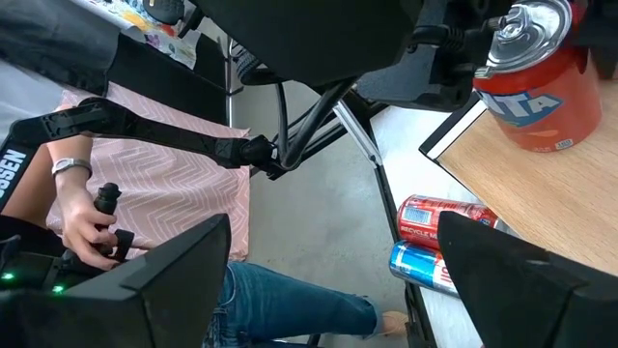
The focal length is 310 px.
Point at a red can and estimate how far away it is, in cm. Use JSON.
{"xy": [421, 208], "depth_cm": 40.2}
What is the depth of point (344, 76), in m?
0.098
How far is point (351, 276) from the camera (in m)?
1.462
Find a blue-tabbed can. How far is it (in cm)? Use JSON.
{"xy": [417, 265], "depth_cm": 39.7}
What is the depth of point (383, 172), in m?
0.543
